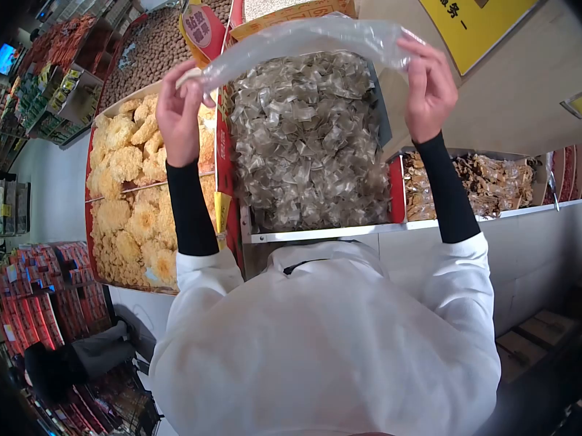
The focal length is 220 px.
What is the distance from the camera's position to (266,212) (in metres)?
0.690

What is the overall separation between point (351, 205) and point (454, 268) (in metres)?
0.416

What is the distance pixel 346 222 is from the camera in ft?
2.270

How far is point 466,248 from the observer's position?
0.935ft

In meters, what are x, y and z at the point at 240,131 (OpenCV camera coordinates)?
(-0.150, -0.255, 0.619)

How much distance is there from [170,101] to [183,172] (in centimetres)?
10.7

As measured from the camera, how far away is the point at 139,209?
0.687 meters

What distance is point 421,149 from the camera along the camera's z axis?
25.9 centimetres

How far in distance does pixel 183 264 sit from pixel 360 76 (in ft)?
2.138

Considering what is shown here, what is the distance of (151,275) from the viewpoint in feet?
2.590

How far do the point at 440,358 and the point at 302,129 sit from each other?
566mm

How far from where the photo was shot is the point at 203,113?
28.29 inches

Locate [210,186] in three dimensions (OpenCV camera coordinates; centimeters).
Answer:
(-24.8, -9.6, 65.2)

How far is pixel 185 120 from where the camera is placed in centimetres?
22.4

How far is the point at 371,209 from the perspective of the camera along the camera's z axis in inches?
26.62

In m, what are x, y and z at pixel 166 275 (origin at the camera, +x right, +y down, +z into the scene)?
(-0.425, 0.194, 0.663)
